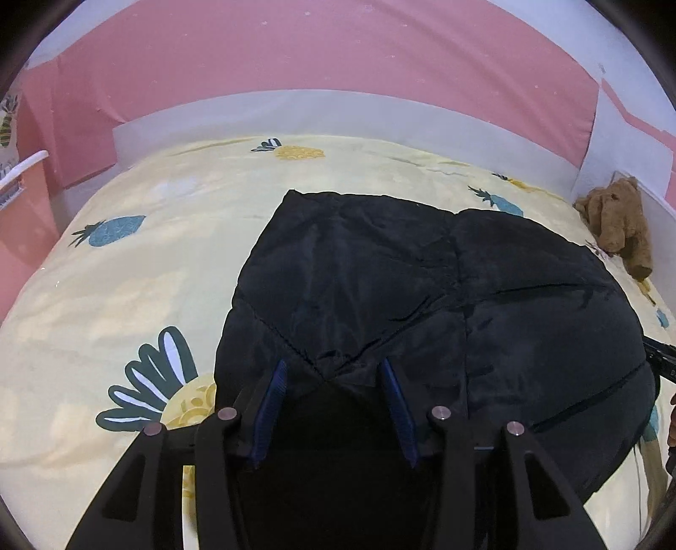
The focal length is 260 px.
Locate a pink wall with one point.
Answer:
[296,47]

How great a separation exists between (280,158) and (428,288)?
47.8cm

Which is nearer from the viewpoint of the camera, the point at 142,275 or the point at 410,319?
the point at 410,319

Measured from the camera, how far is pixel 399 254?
17.3 centimetres

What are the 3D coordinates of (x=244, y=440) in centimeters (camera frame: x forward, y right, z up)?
(6.5, -2.6, -4.2)

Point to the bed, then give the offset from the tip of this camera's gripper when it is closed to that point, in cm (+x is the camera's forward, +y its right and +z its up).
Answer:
(127, 288), offset (7.9, -21.7, 4.3)

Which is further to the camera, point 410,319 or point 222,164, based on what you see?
point 222,164

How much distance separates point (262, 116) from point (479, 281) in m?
0.664

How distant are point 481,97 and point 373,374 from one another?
0.831 metres

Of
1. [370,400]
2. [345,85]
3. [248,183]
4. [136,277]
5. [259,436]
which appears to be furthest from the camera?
[345,85]

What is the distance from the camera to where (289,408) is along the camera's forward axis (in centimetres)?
11.4

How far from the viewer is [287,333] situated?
0.138m

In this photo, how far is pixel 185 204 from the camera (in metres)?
0.338

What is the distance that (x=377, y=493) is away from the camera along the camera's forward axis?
8.6cm

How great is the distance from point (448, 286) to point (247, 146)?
0.597 m

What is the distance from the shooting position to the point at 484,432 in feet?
0.210

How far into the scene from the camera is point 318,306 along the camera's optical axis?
0.148 metres

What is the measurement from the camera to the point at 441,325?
0.142 meters

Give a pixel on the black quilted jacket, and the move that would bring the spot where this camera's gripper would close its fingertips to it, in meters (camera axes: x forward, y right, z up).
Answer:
[423,288], offset (0.026, 0.056, 0.040)

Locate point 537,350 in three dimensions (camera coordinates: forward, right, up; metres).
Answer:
(0.126, 0.128, -0.034)

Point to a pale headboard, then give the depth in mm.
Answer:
(296, 114), 552 mm
